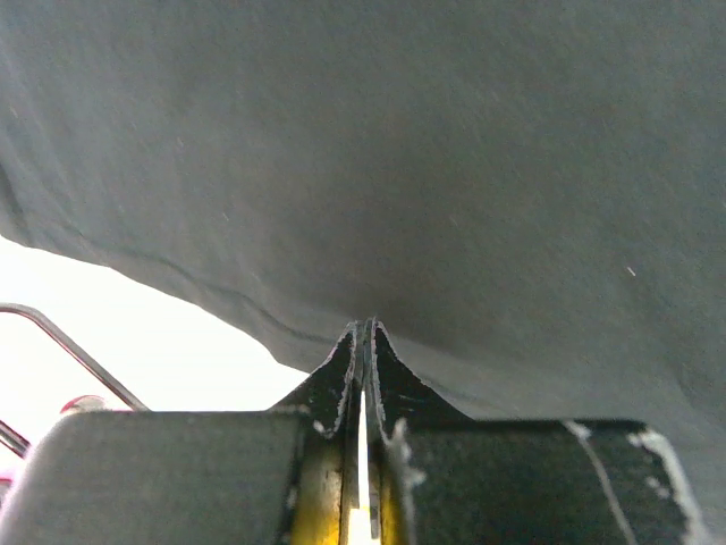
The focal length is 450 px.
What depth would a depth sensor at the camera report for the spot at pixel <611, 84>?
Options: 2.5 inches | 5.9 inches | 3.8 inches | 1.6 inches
3.8 inches
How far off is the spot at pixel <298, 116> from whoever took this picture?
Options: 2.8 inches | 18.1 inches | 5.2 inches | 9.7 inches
5.2 inches
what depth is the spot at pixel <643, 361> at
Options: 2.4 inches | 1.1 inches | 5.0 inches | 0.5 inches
5.0 inches
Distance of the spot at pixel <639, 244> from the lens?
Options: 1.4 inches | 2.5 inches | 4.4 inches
4.4 inches
